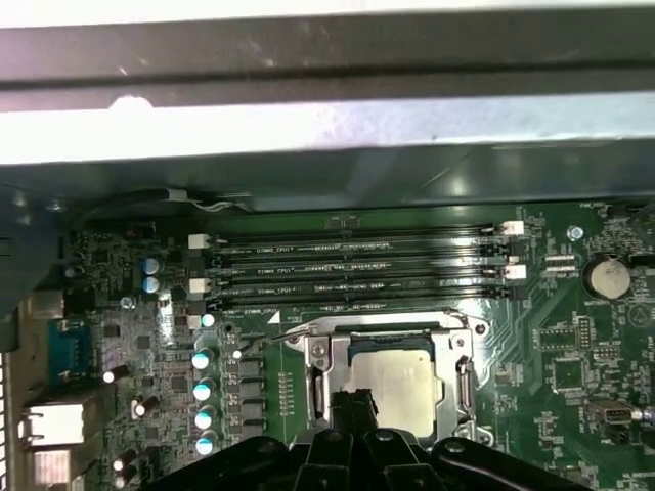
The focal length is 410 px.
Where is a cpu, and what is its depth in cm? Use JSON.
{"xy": [394, 384], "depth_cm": 19.7}
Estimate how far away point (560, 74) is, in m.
0.057
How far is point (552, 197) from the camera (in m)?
0.203
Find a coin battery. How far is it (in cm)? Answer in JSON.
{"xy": [607, 276], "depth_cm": 20.2}
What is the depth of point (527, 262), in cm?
20.8
